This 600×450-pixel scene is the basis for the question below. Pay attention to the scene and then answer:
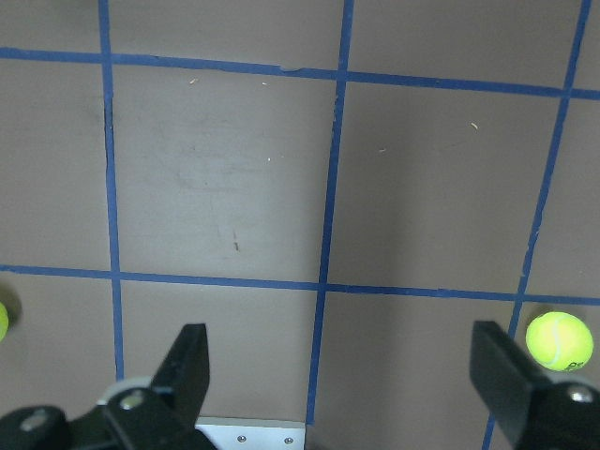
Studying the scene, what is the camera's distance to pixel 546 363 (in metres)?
0.492

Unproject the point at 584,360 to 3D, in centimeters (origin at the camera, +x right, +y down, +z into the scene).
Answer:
(30.7, 15.2, 48.4)

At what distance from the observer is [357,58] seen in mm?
449

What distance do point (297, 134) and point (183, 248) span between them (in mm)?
184

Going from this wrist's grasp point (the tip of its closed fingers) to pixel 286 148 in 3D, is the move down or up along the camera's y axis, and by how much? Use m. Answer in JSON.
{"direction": "up", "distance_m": 0.119}

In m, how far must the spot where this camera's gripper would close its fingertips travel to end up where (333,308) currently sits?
0.373

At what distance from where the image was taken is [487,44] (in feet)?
1.472

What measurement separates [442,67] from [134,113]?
0.325 m

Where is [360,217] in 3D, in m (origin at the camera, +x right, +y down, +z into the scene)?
(0.060, -0.006, 0.496)

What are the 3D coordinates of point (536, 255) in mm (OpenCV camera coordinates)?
(269, 38, 514)

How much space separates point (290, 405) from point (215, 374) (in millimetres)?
105

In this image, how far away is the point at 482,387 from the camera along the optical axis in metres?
0.136

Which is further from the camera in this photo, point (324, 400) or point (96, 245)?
point (324, 400)

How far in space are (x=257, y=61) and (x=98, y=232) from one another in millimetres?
257

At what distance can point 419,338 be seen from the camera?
541mm

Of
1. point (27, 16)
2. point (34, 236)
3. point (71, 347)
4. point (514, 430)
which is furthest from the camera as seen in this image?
point (71, 347)

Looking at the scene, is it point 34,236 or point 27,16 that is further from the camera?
point 34,236

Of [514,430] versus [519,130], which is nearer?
[514,430]

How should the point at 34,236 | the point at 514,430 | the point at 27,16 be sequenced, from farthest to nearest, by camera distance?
the point at 34,236, the point at 27,16, the point at 514,430

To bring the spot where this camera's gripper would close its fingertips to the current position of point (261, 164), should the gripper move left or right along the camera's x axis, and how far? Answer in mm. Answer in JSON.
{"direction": "left", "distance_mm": 62}

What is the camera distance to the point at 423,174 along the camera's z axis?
484 mm

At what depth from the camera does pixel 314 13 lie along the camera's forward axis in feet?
1.431

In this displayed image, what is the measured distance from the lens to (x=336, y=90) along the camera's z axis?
0.457 metres

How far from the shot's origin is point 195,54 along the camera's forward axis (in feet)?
1.455

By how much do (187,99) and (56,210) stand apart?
0.193m

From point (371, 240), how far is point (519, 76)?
23.3cm

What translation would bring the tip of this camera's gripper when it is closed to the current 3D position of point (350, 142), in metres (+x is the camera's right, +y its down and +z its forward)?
(0.034, -0.125, 0.313)
